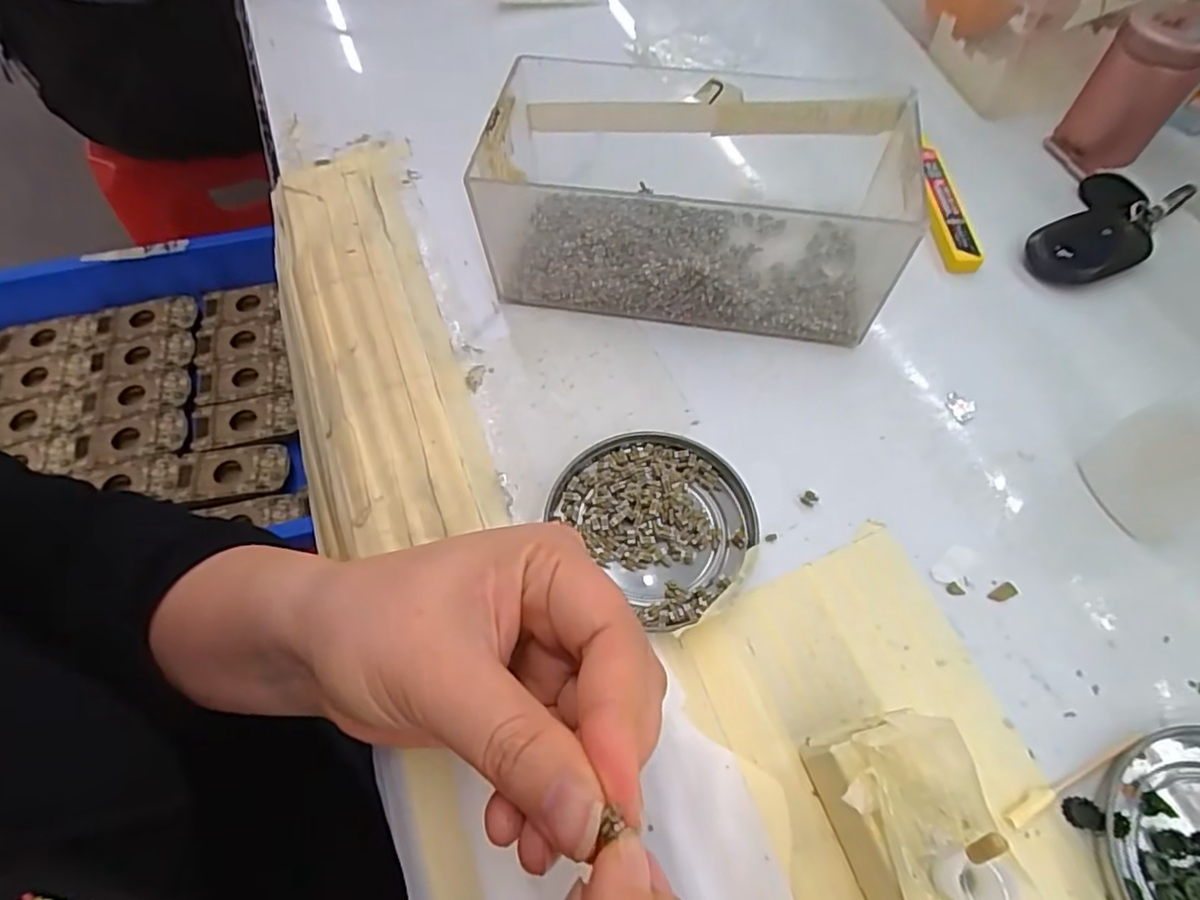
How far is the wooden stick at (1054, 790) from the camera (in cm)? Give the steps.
Endpoints: (1012, 826), (1137, 734)
Real span ≈ 5.0 cm
Span in the image = √((1137 − 1012)² + (826 − 734)²) = 155 px
Focal length ≈ 630 px
Depth = focal length × real span / span in the image = 630 × 5.0 / 155 = 20.3 cm
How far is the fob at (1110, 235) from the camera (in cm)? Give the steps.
Endpoints: (1024, 264), (1195, 187)
Real span ≈ 9.5 cm
Span in the image = √((1195 − 1024)² + (264 − 187)²) = 188 px
Depth = focal length × real span / span in the image = 630 × 9.5 / 188 = 31.8 cm
